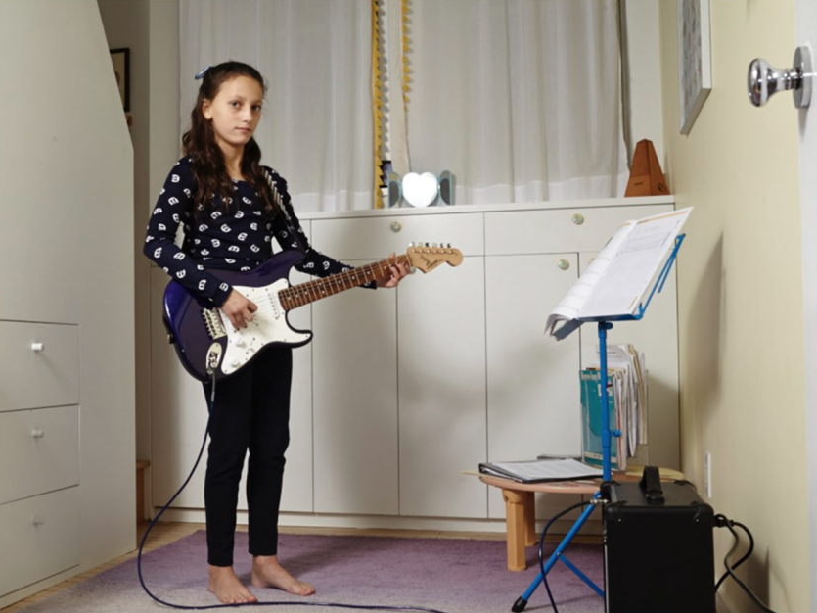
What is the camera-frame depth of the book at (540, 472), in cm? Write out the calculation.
Opposite edges: (485, 473), (594, 467)
Real size parallel to the image plane ~ 25.7 cm
Apparent size = sqrt((594 - 485)**2 + (473 - 467)**2) = 109 px
Focal length ~ 910 px
Depth = focal length * real size / apparent size = 910 * 25.7 / 109 = 214.6 cm
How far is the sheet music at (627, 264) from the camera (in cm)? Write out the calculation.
Opposite edges: (545, 331), (692, 207)
Real size parallel to the image plane ~ 38.1 cm
Apparent size = sqrt((692 - 545)**2 + (331 - 207)**2) = 192 px
Depth = focal length * real size / apparent size = 910 * 38.1 / 192 = 180.6 cm
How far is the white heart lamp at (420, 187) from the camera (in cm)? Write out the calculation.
Opposite edges: (402, 189), (439, 189)
Real size parallel to the image plane ~ 12.9 cm
Apparent size = 439 - 402 = 37 px
Depth = focal length * real size / apparent size = 910 * 12.9 / 37 = 317.3 cm
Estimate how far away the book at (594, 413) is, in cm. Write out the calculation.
Opposite edges: (596, 368), (599, 467)
Real size parallel to the image plane ~ 25.1 cm
Apparent size = sqrt((599 - 596)**2 + (467 - 368)**2) = 99 px
Depth = focal length * real size / apparent size = 910 * 25.1 / 99 = 230.7 cm
